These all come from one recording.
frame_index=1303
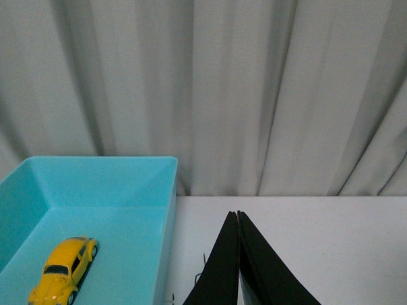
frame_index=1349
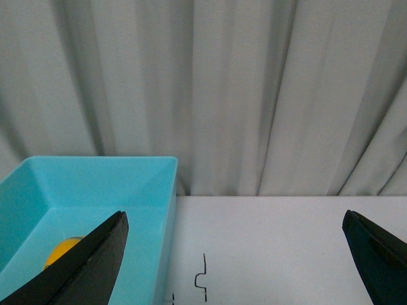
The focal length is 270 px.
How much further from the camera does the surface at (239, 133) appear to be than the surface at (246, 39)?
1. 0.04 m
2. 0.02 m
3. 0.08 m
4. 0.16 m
3. 0.08 m
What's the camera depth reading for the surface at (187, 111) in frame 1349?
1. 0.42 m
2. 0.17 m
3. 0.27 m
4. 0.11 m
1. 0.42 m
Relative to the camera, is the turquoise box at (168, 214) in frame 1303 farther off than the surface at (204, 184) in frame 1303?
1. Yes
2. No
2. No
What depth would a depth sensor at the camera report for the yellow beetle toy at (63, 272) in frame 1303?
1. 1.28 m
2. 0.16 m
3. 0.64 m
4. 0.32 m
4. 0.32 m
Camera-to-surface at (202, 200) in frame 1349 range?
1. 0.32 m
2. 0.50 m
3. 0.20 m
2. 0.50 m
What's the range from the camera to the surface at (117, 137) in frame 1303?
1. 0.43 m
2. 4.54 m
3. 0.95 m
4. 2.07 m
1. 0.43 m
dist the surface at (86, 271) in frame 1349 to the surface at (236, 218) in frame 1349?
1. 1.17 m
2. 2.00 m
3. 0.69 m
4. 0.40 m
4. 0.40 m
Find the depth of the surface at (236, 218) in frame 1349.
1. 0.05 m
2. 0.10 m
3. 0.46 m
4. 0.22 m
3. 0.46 m
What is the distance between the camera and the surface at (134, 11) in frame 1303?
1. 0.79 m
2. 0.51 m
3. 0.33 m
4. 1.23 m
3. 0.33 m
